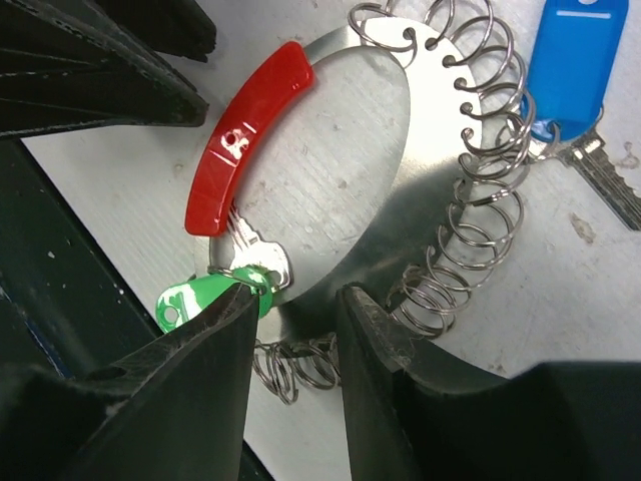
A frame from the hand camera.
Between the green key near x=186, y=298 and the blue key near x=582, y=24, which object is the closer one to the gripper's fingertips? the green key
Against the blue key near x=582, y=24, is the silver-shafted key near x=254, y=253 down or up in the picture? down
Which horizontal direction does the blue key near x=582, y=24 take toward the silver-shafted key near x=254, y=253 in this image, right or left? left
